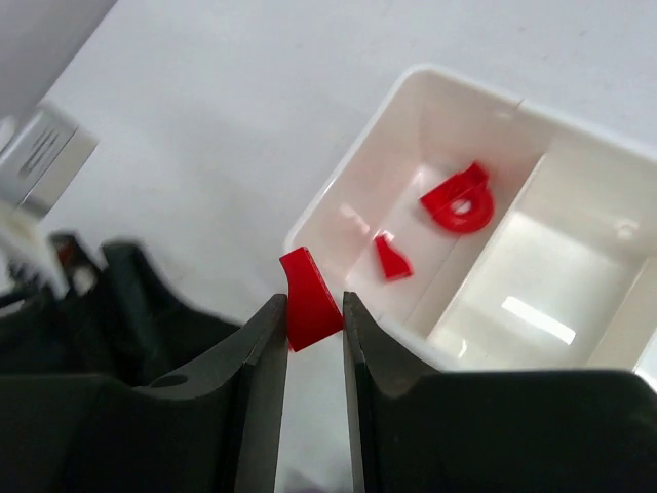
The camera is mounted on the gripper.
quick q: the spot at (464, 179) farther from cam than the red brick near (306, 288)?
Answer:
Yes.
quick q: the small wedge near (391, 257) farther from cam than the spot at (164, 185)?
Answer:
No.
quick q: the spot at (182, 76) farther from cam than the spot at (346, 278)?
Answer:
Yes.
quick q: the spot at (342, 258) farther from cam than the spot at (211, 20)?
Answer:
No.
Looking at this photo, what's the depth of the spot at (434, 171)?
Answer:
Around 0.308 meters.
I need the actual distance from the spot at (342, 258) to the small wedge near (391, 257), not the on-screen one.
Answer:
Around 0.035 meters.
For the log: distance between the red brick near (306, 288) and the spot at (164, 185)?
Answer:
Around 0.277 meters.
